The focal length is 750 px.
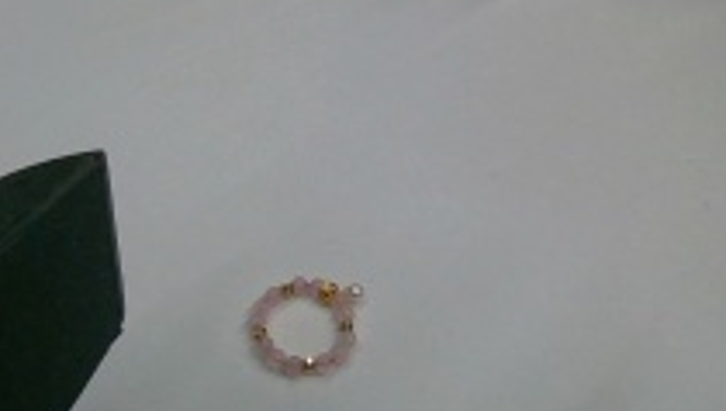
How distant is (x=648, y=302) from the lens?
21.0 cm

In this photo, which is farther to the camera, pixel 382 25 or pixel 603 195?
pixel 382 25

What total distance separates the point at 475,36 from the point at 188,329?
0.546 ft

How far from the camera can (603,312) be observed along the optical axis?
206mm

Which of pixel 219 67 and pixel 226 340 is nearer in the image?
pixel 226 340

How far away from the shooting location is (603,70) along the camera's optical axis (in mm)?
287

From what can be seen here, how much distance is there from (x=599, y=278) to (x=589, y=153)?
0.054 meters

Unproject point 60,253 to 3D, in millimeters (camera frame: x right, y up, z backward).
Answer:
(-29, -4, -76)

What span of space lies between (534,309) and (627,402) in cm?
3.3

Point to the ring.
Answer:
(305, 329)

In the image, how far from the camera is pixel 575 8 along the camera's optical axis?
0.318 m

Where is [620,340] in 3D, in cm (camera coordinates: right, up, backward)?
(6.9, -3.6, -20.1)

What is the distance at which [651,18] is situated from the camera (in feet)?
1.043

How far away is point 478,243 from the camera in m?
0.220

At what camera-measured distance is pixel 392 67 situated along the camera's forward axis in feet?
0.905

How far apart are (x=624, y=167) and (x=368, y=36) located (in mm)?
108

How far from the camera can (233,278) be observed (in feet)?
0.672

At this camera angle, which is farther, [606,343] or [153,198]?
[153,198]
